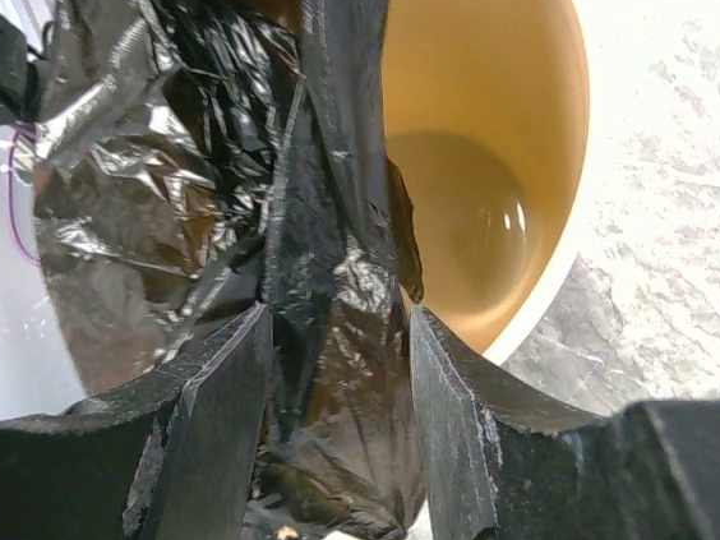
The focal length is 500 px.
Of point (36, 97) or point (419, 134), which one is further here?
point (36, 97)

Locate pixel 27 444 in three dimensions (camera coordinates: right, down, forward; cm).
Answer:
(-2.9, 1.5, 4.4)

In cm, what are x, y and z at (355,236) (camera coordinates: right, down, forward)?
(-0.1, -0.9, 14.2)

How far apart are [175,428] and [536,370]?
342 millimetres

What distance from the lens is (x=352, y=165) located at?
133mm

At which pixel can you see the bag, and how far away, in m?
[336, 272], 0.143 m

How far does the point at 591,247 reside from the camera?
0.369 m

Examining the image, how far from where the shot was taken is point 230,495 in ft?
0.339

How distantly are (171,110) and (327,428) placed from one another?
11.3cm

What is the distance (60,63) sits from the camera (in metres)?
0.176

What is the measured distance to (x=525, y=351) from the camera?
37.7cm

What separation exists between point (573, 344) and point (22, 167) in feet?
2.044

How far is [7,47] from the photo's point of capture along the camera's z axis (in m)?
0.452

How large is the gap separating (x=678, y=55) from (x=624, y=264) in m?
0.160

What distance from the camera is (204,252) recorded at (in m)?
0.164

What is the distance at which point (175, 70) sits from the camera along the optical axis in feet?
0.529

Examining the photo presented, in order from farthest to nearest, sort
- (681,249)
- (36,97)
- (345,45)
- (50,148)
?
1. (36,97)
2. (681,249)
3. (50,148)
4. (345,45)
